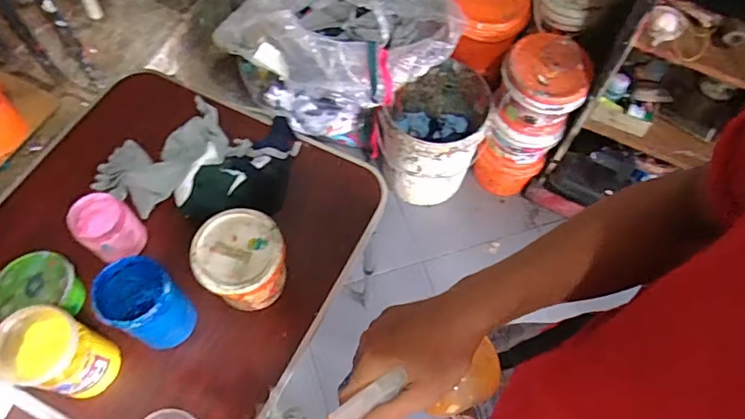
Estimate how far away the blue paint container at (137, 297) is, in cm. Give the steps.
Endpoints: (105, 267), (182, 344)
True span ≈ 15.9 cm
Span in the image = √((182 - 105)² + (344 - 267)²) = 109 px
Focal length ≈ 510 px
Distance = focal length × true span / span in the image = 510 × 15.9 / 109 = 74.4 cm
